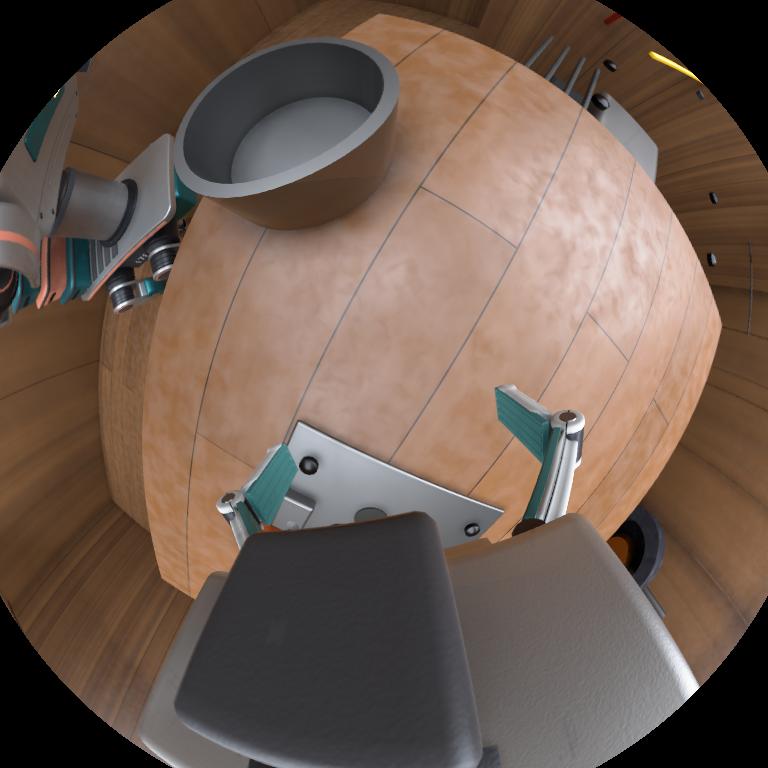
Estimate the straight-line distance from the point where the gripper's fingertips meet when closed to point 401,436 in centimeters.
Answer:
17.3

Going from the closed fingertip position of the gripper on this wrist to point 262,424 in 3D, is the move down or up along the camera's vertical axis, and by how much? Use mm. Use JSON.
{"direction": "down", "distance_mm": 23}

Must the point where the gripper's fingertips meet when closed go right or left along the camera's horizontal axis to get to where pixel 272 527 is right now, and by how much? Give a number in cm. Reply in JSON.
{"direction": "left", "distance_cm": 19.6}

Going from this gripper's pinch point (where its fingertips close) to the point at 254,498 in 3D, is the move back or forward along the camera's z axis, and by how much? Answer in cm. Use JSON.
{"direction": "back", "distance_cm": 5.2}

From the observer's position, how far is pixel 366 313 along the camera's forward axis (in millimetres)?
293

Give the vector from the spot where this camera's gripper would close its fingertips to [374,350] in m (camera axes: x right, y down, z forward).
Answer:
(-0.016, -0.071, 0.136)

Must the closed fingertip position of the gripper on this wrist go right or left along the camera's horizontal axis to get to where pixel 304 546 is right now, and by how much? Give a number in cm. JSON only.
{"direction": "left", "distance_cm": 1.6}

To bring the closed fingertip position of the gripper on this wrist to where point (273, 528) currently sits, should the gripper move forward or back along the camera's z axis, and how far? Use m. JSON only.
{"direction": "forward", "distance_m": 0.210}

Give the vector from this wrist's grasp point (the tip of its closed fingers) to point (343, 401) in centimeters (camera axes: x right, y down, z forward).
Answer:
(-5.5, -1.0, 15.4)

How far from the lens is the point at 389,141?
17.2cm

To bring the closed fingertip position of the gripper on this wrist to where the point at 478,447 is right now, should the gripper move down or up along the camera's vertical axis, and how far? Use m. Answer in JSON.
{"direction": "down", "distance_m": 0.056}

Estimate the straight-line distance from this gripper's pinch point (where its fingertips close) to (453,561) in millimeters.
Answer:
127

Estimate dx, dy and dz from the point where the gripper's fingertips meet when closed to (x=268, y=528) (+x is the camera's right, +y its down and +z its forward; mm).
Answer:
(-201, 214, 204)

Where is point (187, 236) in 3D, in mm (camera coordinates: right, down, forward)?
(-274, -205, 255)

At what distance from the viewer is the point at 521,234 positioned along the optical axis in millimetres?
262

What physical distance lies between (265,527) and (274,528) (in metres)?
0.02

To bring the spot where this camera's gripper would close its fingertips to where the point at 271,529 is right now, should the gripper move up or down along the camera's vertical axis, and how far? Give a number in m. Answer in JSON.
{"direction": "down", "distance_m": 0.216}

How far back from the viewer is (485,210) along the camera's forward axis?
0.26 meters
